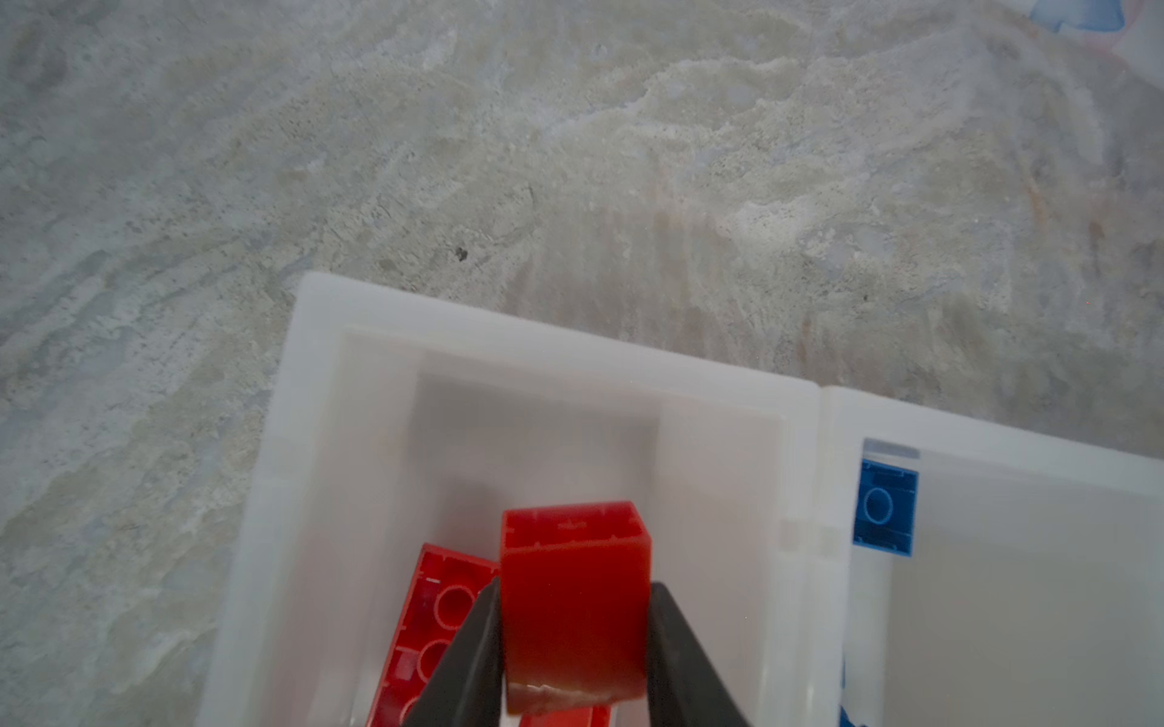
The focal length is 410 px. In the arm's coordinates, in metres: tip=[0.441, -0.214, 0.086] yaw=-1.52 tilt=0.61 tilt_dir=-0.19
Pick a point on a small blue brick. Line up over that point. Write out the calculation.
Small blue brick: pixel (887, 493)
Going straight down, the gripper lands at: (570, 608)
Gap right in the image ≈ 0.137 m
Gap up in the image ≈ 0.014 m
Image right, in the arm's axes = (cos(yaw), sin(yaw)) = (cos(-1.52), sin(-1.52)) = (0.051, -0.999)
Image up, in the arm's axes = (-sin(yaw), cos(yaw)) = (0.999, 0.051)
Move = gap right * image right + gap up * image up = 0.137 * (0.051, -0.999) + 0.014 * (0.999, 0.051) = (0.021, -0.136) m
Goal = tip + move = (0.441, -0.214) + (0.021, -0.136) = (0.462, -0.350) m
Distance to move = sqrt(0.021^2 + (-0.136)^2) = 0.138 m
Lined up before moving (within 0.02 m)? 0.138 >= 0.02, so no
